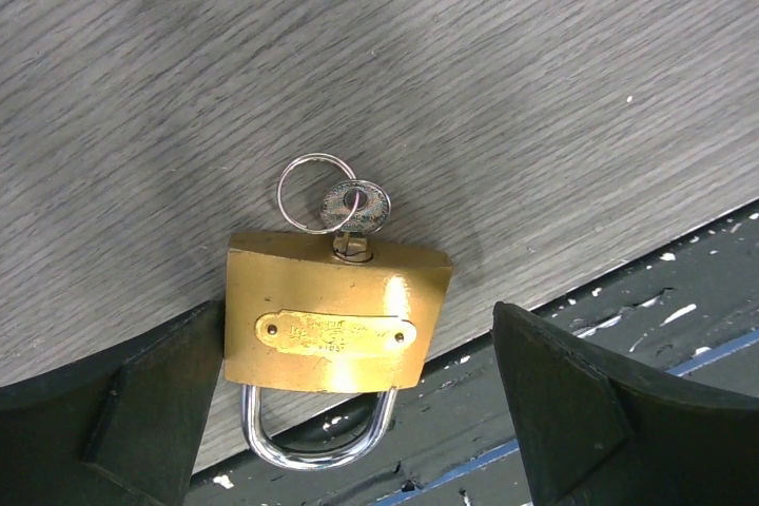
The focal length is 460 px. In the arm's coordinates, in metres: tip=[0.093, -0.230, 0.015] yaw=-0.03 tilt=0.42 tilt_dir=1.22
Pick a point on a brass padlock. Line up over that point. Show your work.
Brass padlock: pixel (336, 295)
Spot straight below the gripper: (356, 310)
Gap right in the picture ≈ -0.007 m
Gap up in the picture ≈ 0.016 m
Picture right, in the arm's axes = (cos(yaw), sin(yaw)) = (cos(-0.03), sin(-0.03)) = (1.000, -0.030)
Picture up, in the arm's axes = (-sin(yaw), cos(yaw)) = (0.030, 1.000)
Move = gap right · picture right + gap up · picture up = -0.007 · (1.000, -0.030) + 0.016 · (0.030, 1.000) = (-0.007, 0.016) m
New position = tip + move = (0.093, -0.230) + (-0.007, 0.016) = (0.086, -0.214) m
Distance to move = √((-0.007)² + 0.016²) = 0.017 m
Lined up to begin with (within 0.02 m)? 0.017 < 0.02, so yes
